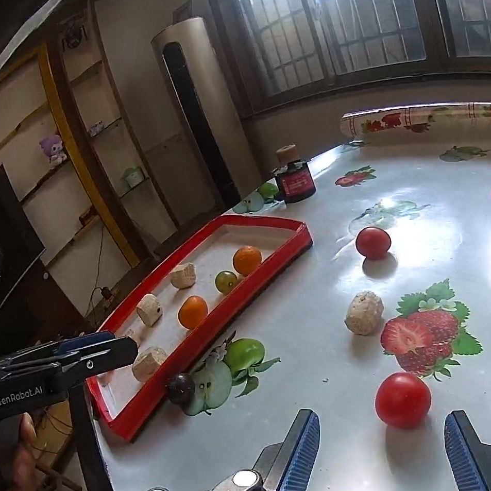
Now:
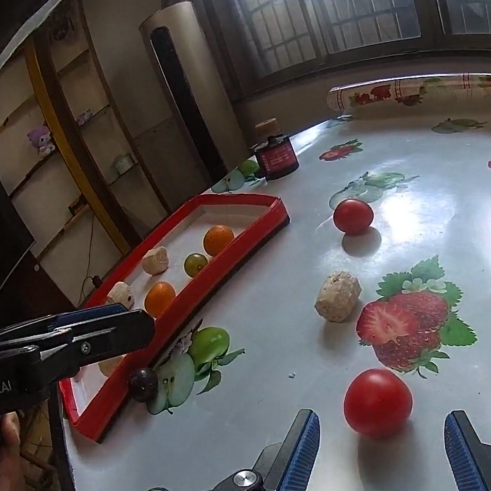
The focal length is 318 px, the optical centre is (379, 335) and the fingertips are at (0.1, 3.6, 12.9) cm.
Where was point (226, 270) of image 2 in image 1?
[256, 287]
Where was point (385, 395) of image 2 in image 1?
[409, 393]
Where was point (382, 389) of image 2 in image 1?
[406, 389]
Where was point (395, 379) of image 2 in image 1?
[417, 380]
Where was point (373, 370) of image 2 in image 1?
[399, 373]
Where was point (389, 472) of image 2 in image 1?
[413, 457]
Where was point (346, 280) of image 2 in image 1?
[372, 299]
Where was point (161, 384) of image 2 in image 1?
[197, 388]
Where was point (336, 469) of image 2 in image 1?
[366, 456]
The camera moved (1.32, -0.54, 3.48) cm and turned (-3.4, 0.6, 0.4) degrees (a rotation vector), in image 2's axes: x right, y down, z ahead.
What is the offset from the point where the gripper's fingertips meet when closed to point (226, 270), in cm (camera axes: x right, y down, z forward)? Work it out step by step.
Match in image 1: (256, 287)
Lens distortion: too large to triangulate
Depth ≈ 26.3 cm
Right of the camera ≈ -14.0 cm
Down from the camera ≈ -6.0 cm
From the fingertips = (right, down, depth) - fingertips = (-14.0, -6.0, 26.3) - (0.1, 3.6, 12.9) = (-14.1, -9.6, 13.4) cm
Between the fingers? no
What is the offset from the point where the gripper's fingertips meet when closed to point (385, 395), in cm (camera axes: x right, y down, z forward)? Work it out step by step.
Match in image 1: (409, 393)
Lens distortion: small
With the camera's turn undone = (409, 393) rotated by (3.4, -0.6, -0.4) degrees = (406, 373)
Disparity in y = 373 - 395 = -22 px
Pixels from centre = 373 - 335 = 38 px
Depth = (focal length * move down - pixels from centre * move ahead) / disparity = (318 * (-0.54) - 38 * 3.48) / (-22) = (-171.72 - 132.24) / (-22) = -303.96 / (-22) = 13.8 cm
Right of the camera = (x - centre x) * depth / focal length = (385 - 379) * 13.8 / 318 = 0.3 cm
Down from the camera = (y - centre y) * depth / focal length = (395 - 335) * 13.8 / 318 = 2.6 cm
From the fingertips = (right, down, depth) - fingertips = (0.3, 2.6, 13.8) - (0.1, 3.6, 12.9) = (0.2, -1.0, 0.9) cm
Between the fingers? maybe
